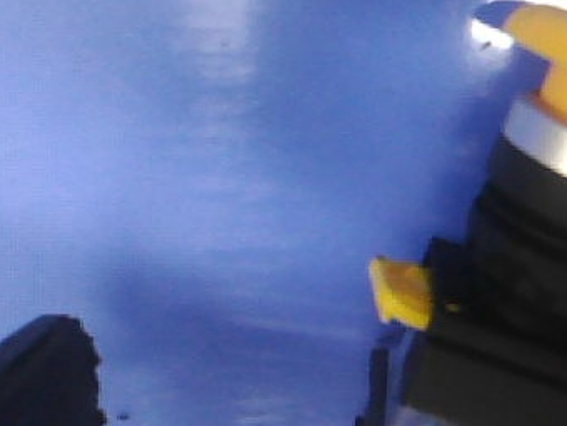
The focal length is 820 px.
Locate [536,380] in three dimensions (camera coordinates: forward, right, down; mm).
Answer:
(103, 32, 21)

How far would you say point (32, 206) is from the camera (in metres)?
0.134

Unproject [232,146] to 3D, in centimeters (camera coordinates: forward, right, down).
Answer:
(12.7, -0.8, -1.0)

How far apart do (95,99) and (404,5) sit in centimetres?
4.9

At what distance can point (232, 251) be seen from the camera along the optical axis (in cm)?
13.1

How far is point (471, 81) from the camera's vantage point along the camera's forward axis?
11.9 cm

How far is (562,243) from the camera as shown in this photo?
100 mm

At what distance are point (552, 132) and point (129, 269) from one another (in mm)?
71

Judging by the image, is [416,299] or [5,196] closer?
[416,299]

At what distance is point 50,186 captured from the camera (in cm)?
13.2

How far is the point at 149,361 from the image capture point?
0.139 metres

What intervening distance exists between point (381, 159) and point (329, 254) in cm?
1.7

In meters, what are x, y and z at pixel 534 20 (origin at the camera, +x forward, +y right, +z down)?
(0.101, 0.032, -0.025)

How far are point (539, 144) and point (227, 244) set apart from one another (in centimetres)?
5.3

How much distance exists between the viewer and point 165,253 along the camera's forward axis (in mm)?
133

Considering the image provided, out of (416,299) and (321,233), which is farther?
(321,233)

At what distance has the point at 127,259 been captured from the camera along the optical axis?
0.134 metres

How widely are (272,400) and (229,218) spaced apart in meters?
0.032

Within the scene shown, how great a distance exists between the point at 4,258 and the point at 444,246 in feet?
0.230

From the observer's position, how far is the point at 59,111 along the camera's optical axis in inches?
5.08
